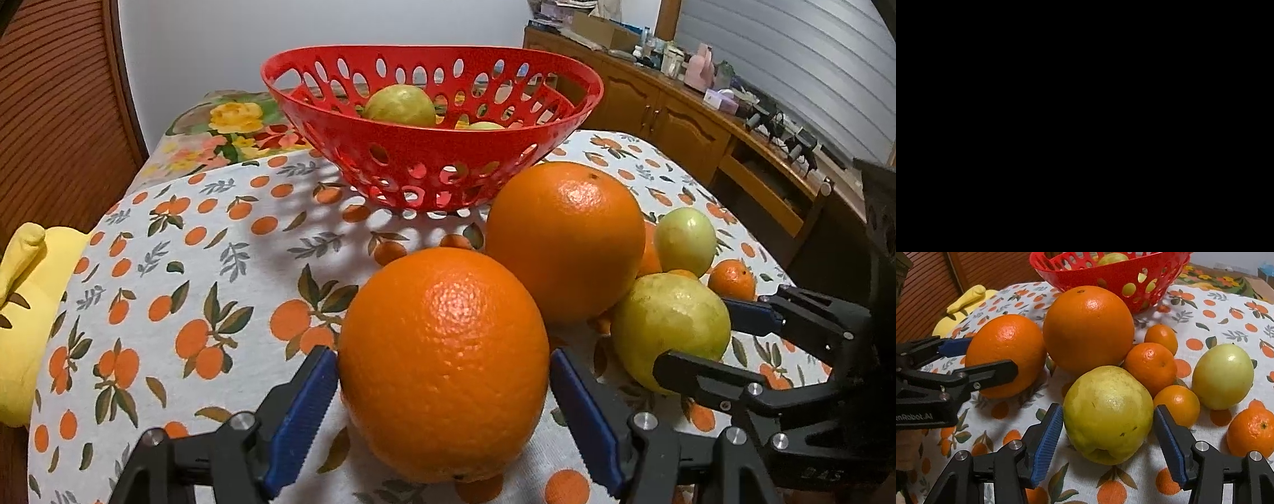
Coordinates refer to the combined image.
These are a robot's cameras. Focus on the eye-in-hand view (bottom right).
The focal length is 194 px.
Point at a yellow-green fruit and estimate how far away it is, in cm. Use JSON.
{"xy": [1108, 413], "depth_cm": 9.7}
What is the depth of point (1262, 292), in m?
0.84
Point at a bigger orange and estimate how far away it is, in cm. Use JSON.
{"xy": [1087, 328], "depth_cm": 13.1}
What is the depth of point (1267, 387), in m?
0.15
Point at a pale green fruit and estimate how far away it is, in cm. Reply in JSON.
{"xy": [1222, 376], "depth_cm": 12.1}
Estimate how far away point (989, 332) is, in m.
0.15
